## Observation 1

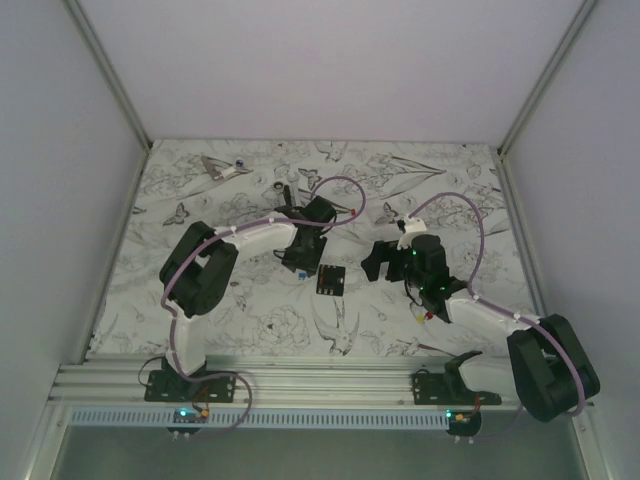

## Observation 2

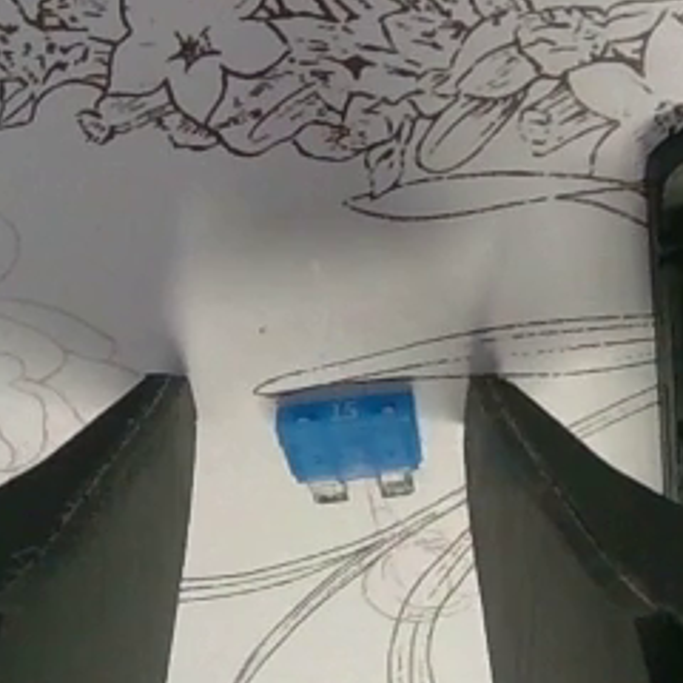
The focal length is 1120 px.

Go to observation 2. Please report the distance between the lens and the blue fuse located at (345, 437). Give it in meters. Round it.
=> 0.15 m.
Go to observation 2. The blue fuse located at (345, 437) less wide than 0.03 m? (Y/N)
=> Y.
